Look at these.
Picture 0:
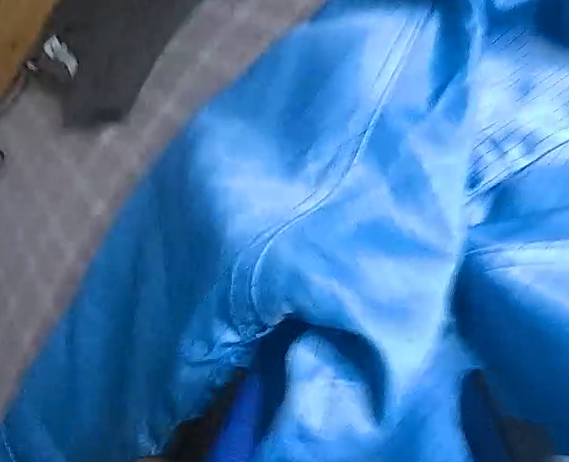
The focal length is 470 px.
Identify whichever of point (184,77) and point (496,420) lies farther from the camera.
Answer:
It's point (184,77).
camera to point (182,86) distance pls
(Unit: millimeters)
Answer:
Estimated at 301mm.
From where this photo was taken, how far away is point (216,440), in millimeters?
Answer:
Close to 86mm.
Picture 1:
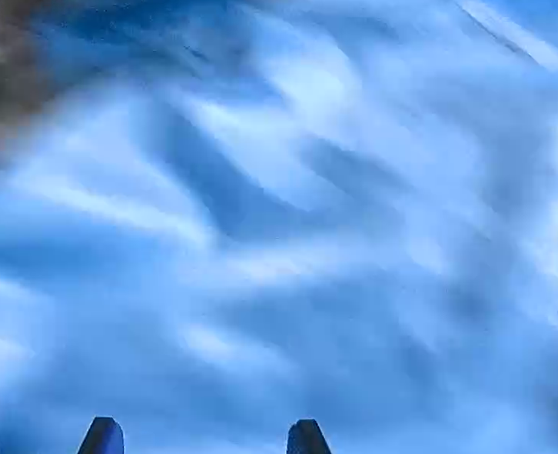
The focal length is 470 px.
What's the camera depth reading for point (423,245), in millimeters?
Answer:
It's roughly 182mm from the lens.
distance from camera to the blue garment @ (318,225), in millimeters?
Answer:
190mm or so.
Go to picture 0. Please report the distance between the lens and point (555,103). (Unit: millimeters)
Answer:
147mm, roughly.
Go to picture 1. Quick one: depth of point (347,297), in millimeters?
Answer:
Close to 173mm.
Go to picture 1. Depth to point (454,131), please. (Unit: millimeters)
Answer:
Roughly 212mm from the viewpoint.
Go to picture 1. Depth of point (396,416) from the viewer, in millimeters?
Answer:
Approximately 148mm.
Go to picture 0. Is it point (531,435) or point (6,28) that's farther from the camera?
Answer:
Point (6,28) is deeper.
